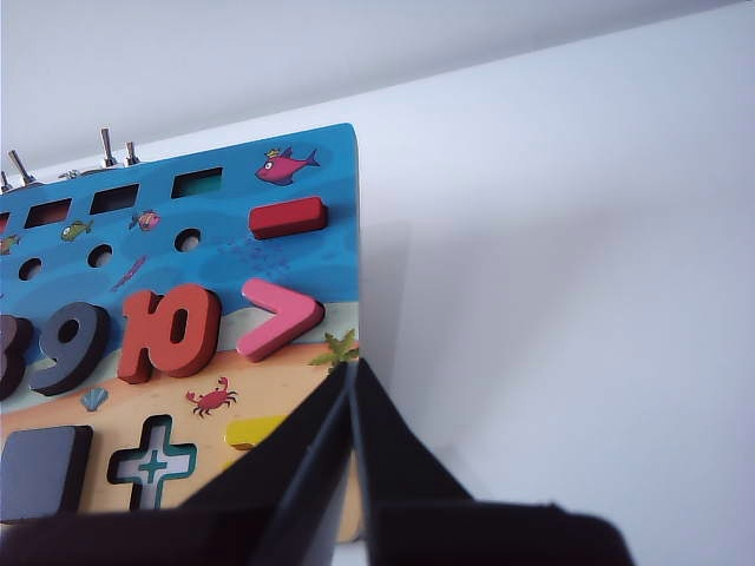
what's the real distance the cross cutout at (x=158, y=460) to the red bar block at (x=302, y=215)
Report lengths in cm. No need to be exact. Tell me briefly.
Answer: It's about 11 cm.
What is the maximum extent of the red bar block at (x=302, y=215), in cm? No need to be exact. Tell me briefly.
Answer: It comes to about 3 cm.
